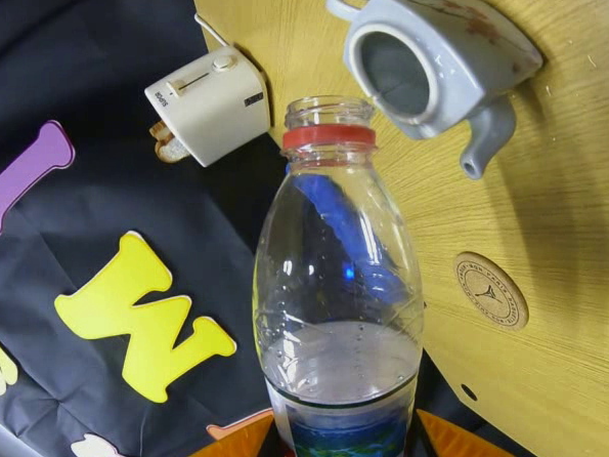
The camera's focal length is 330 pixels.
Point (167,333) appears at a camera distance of 58 cm.
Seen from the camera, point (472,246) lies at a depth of 28 cm.
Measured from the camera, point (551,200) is 16 cm away.
